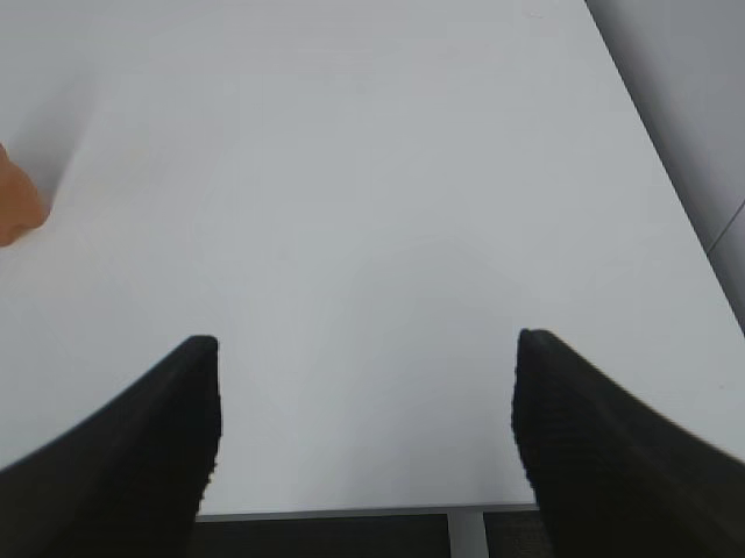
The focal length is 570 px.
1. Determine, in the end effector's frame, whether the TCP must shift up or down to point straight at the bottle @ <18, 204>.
down
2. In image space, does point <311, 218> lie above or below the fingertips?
above
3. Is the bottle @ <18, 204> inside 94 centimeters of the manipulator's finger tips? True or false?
true
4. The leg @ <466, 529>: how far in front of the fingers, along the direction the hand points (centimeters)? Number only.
16.1
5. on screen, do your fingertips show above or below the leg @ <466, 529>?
above
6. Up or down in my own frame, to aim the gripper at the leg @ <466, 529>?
down
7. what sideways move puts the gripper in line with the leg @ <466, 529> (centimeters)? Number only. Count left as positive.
-6.4
